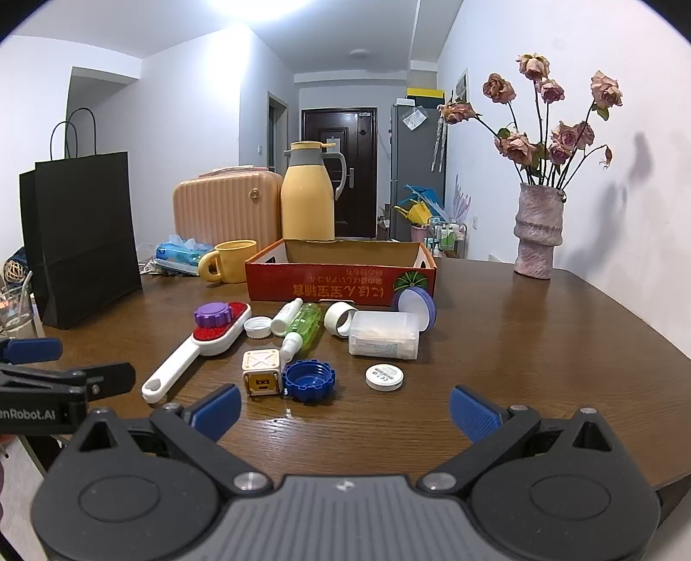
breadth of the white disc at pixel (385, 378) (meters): 0.041
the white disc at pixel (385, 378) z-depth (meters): 0.337
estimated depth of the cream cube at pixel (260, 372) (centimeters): 30.9
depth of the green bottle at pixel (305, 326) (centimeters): 42.0
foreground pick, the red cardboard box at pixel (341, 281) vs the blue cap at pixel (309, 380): blue cap
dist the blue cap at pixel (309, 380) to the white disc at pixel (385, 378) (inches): 3.2
